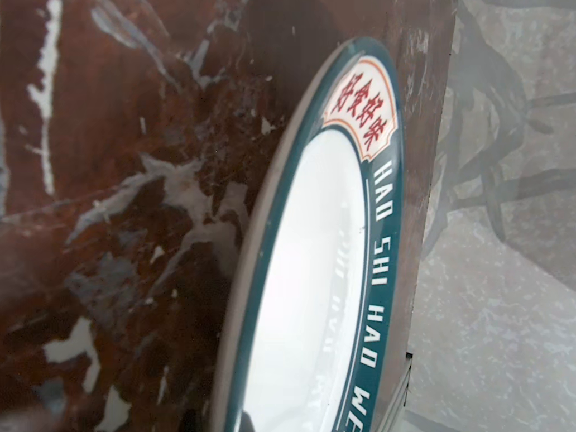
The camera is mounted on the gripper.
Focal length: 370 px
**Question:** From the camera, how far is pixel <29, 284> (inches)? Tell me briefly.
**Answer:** I'd estimate 2.5 inches.

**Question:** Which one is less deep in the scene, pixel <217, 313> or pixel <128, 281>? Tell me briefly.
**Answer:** I'd say pixel <128, 281>.

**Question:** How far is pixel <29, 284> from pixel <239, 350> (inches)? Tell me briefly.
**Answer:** About 1.6 inches.

